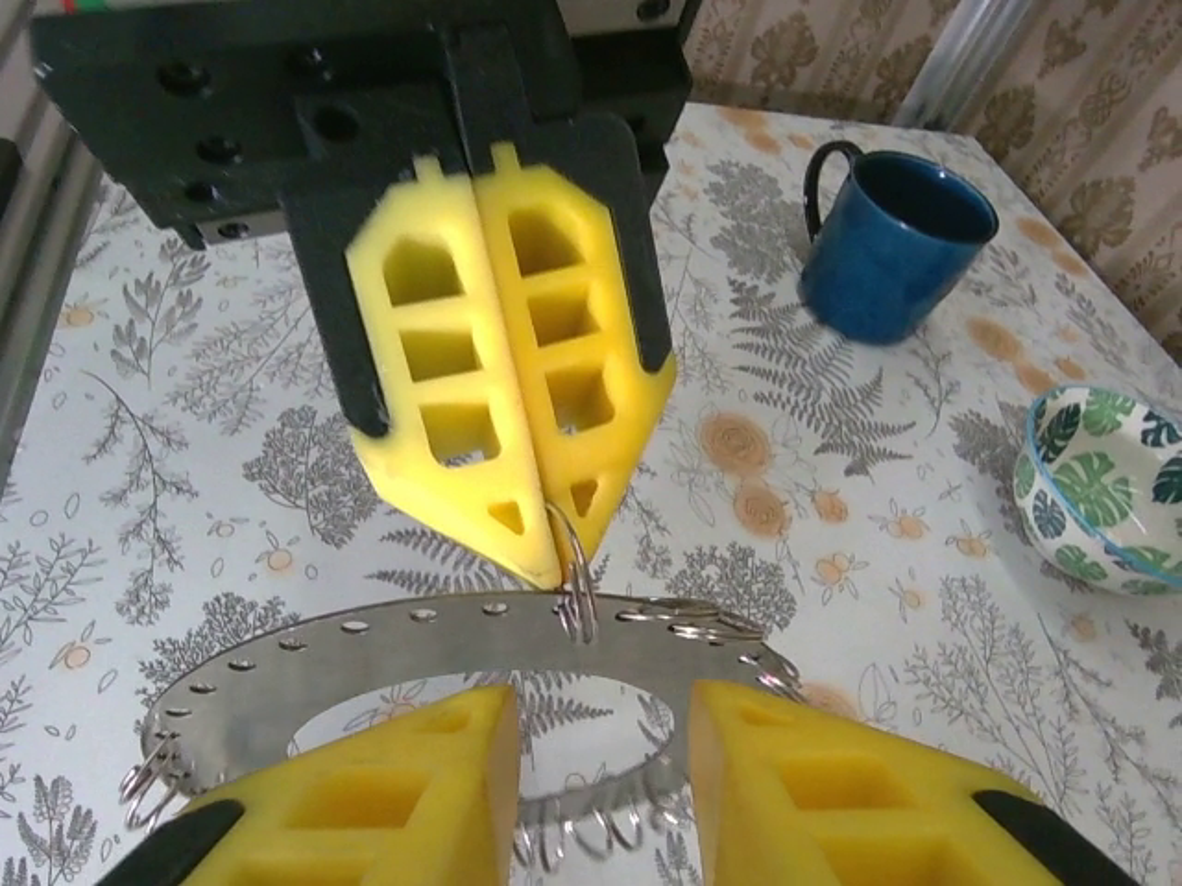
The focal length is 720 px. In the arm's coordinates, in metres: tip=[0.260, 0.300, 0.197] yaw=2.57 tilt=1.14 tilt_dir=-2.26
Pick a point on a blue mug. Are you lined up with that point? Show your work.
Blue mug: pixel (905, 229)
Spot straight below the gripper: below the picture
Error right in the picture ≈ 0.196 m
Error up in the picture ≈ 0.296 m
Picture right, in the arm's axes = (cos(yaw), sin(yaw)) = (cos(2.57), sin(2.57)) = (-0.841, 0.541)
Picture up, in the arm's axes = (-sin(yaw), cos(yaw)) = (-0.541, -0.841)
Move = error right * picture right + error up * picture up = 0.196 * (-0.841, 0.541) + 0.296 * (-0.541, -0.841) = (-0.325, -0.143) m
Target = tip + move = (0.260, 0.300) + (-0.325, -0.143) = (-0.065, 0.157) m
Distance to move = sqrt((-0.325)^2 + (-0.143)^2) = 0.355 m
Lined up (within 0.02 m)? 0.355 >= 0.02, so no
